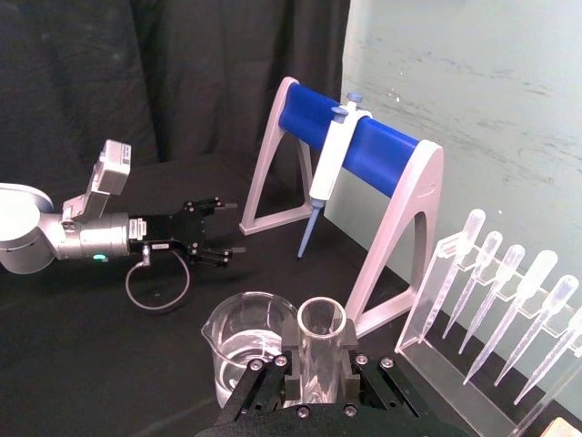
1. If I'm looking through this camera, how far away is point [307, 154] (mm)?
647 mm
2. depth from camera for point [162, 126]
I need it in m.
0.841 m
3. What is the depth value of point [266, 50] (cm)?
84.7 cm
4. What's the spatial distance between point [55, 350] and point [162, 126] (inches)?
21.8 in
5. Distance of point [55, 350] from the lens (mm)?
441 mm
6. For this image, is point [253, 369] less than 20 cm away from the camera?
yes
